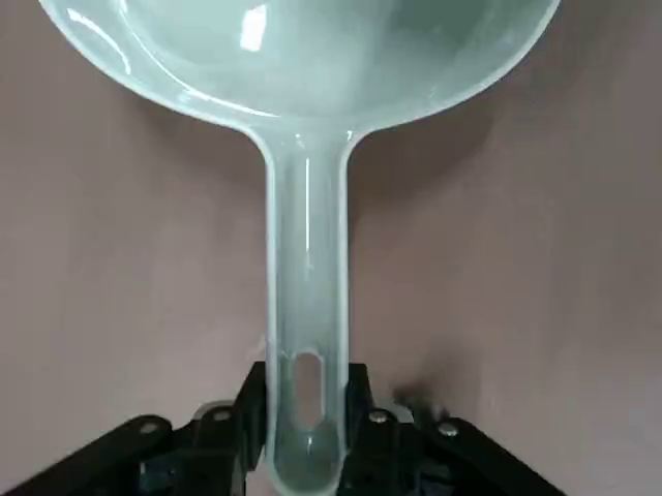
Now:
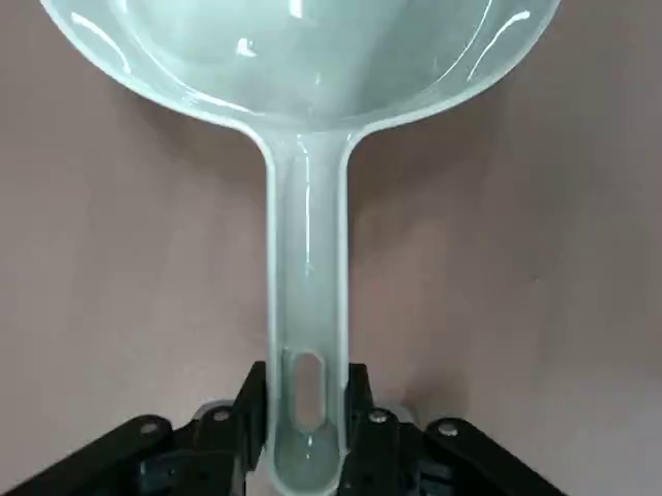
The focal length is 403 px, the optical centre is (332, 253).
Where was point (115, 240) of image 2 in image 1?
[137, 215]
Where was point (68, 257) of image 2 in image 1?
[91, 232]
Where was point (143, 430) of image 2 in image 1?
on the gripper
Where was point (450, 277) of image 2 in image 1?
[462, 256]
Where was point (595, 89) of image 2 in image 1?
[605, 75]
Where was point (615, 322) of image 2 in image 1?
[622, 304]
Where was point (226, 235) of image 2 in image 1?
[245, 212]
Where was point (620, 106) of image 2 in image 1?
[628, 93]
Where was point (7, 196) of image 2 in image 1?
[33, 171]
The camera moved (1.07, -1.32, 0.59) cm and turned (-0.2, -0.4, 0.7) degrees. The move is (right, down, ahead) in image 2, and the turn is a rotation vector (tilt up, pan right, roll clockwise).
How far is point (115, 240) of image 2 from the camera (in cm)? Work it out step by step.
Same point in image 1: (137, 215)
Lens distortion: small
Without the rotation = (137, 215) rotated by (0.2, 0.4, -0.7) degrees = (140, 216)
Shift in x = 140 - 115 = 25 px
Pixels from centre = 140 - 332 = -192 px
Depth = (focal length × move right - pixels from centre × move ahead) / shift = (403 × 1.07 - (-192) × 0.59) / 25 = (431.21 - (-113.28)) / 25 = 544.49 / 25 = 21.8 cm
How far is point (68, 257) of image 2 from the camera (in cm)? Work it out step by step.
Same point in image 1: (91, 232)
Lens distortion: small
Without the rotation = (91, 232) rotated by (0.2, 0.4, -0.7) degrees = (95, 234)
Shift in x = 95 - 68 = 27 px
Pixels from centre = 95 - 332 = -237 px
Depth = (focal length × move right - pixels from centre × move ahead) / shift = (403 × 1.07 - (-237) × 0.59) / 27 = (431.21 - (-139.83)) / 27 = 571.04 / 27 = 21.1 cm
